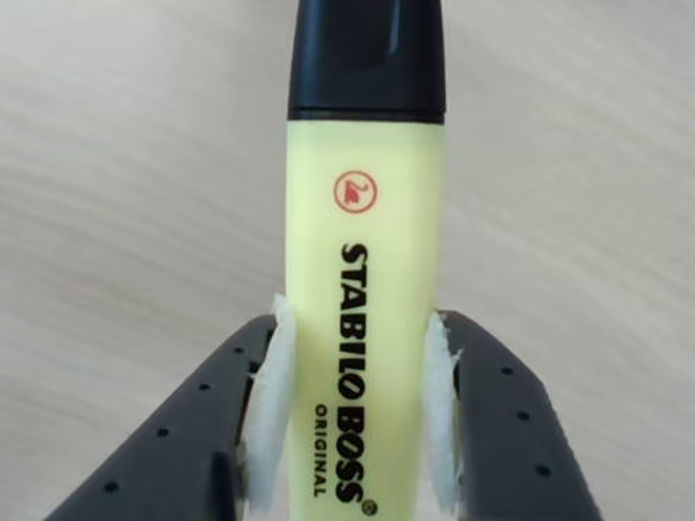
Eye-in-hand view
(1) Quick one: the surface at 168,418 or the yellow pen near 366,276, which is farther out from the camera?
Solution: The yellow pen near 366,276
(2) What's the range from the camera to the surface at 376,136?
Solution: 0.106 m
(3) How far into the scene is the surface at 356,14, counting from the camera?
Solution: 0.105 m
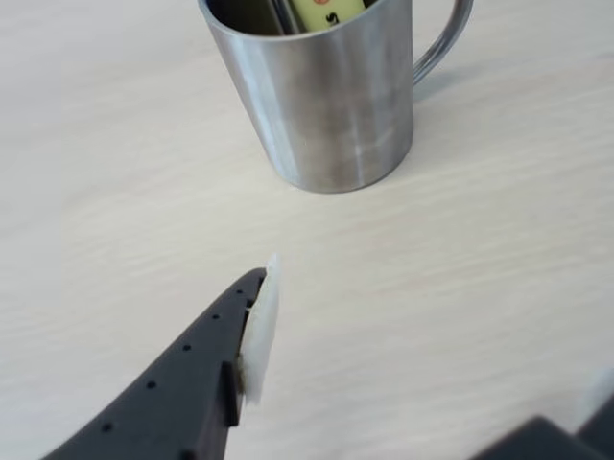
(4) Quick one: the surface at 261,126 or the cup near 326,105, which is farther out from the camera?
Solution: The surface at 261,126
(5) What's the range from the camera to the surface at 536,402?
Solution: 0.153 m
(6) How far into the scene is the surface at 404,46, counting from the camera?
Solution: 0.159 m
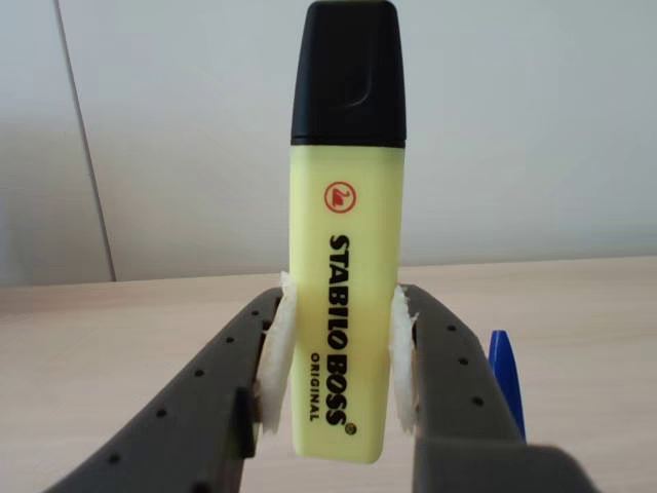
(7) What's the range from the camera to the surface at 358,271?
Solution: 0.114 m
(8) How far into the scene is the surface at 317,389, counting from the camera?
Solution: 0.123 m
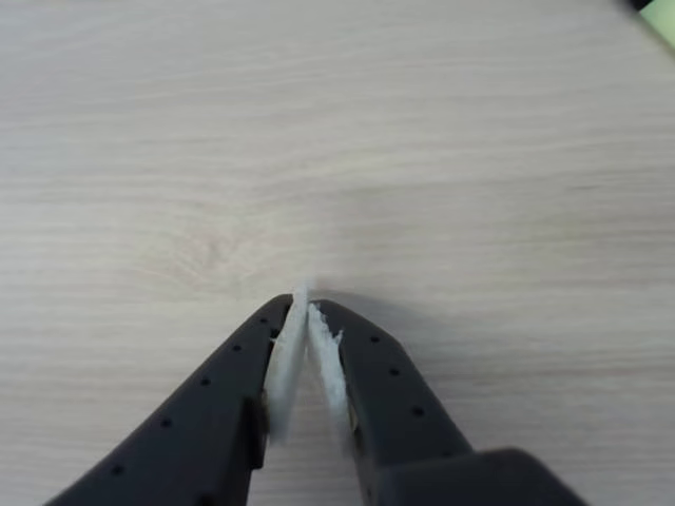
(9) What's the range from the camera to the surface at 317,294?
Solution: 0.119 m
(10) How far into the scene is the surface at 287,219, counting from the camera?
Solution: 0.123 m
